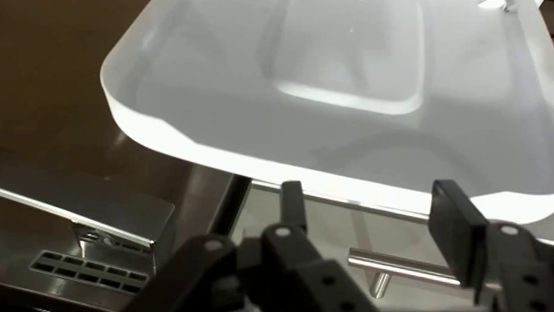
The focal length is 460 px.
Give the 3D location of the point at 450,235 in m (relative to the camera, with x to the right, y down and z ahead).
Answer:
(0.057, 0.026, 0.148)

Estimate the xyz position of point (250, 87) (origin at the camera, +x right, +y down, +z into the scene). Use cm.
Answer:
(-1.6, -4.2, 28.2)

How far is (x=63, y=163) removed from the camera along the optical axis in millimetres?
382

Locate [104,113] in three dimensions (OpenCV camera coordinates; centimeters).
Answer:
(-16.6, -4.1, 44.5)

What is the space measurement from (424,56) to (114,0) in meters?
0.53

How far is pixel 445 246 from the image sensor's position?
15.4cm

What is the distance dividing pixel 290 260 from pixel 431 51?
265mm

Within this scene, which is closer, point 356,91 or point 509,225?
point 509,225

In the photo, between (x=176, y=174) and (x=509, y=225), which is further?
(x=176, y=174)

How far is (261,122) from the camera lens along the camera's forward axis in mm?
258

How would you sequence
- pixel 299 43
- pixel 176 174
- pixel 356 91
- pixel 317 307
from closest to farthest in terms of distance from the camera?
1. pixel 317 307
2. pixel 356 91
3. pixel 299 43
4. pixel 176 174

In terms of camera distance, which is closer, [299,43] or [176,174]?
[299,43]

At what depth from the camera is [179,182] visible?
375mm

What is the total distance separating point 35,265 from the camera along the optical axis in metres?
0.29

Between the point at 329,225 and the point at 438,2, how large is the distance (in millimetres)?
207

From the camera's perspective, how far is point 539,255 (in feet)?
0.37

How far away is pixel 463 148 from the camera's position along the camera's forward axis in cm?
26.0

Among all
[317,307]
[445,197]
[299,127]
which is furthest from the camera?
[299,127]

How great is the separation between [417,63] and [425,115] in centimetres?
5.2

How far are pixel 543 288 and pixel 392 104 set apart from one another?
0.20 metres

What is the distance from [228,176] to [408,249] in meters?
0.16

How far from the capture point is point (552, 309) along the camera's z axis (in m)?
0.09

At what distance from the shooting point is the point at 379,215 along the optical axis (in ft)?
1.25
